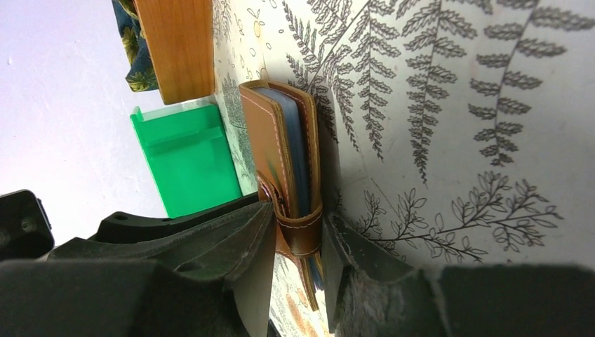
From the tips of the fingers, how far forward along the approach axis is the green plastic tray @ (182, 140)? I'd say 12.7 cm.
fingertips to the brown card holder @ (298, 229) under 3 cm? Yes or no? Yes.
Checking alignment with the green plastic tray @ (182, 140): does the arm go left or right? Going by the photo, left.
